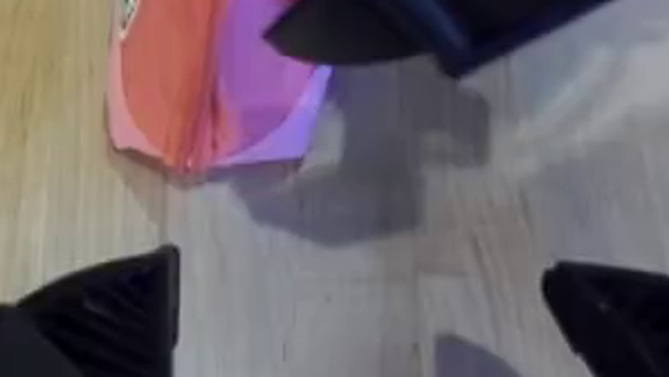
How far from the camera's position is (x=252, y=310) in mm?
294

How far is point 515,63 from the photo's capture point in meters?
0.353

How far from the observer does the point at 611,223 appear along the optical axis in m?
0.328

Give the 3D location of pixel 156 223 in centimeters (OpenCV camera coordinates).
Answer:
(-6.7, 1.3, 30.2)

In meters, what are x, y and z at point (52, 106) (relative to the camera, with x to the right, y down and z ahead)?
(-0.112, -0.033, 0.316)

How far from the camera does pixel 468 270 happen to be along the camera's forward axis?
1.024ft

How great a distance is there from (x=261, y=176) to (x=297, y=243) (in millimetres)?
30

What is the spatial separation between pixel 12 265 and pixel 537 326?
0.627ft

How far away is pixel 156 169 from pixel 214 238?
0.037 metres

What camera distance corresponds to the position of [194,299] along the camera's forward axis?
0.958 feet

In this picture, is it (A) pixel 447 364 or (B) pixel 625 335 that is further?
(A) pixel 447 364

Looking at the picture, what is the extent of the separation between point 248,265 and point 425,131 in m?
0.090

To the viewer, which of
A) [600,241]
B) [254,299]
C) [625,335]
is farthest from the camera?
[600,241]

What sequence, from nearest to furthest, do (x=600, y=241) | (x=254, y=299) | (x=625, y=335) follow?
1. (x=625, y=335)
2. (x=254, y=299)
3. (x=600, y=241)

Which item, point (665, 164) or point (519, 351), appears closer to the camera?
point (519, 351)

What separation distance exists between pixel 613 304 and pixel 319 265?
144 millimetres

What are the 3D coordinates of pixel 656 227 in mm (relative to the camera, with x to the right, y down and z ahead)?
(117, 15, 330)

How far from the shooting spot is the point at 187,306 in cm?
29.0

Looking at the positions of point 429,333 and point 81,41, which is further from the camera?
point 81,41

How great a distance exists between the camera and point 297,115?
0.312 m

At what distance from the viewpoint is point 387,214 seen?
31.7 centimetres

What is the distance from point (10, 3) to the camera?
33.3 centimetres

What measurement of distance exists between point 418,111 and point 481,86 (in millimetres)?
28
